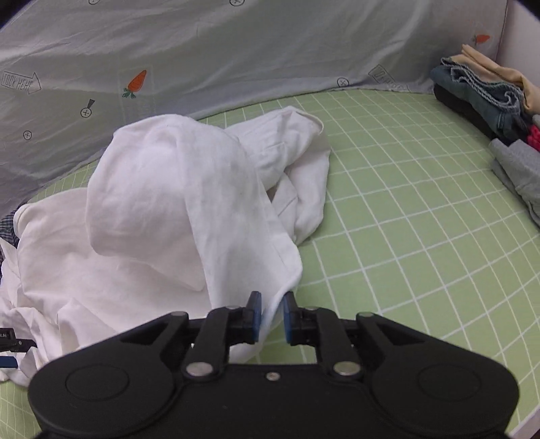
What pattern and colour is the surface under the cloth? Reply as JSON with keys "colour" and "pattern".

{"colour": "green", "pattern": "grid of pale lines"}

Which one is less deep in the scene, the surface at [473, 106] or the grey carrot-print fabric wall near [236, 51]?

the surface at [473, 106]

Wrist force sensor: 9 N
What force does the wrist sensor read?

The wrist force sensor reads 9 N.

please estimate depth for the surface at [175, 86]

0.436m

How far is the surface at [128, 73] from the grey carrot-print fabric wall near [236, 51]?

0.228m

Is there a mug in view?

No, there's no mug.

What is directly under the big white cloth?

The white cloth is on a green surface with a grid of pale lines.

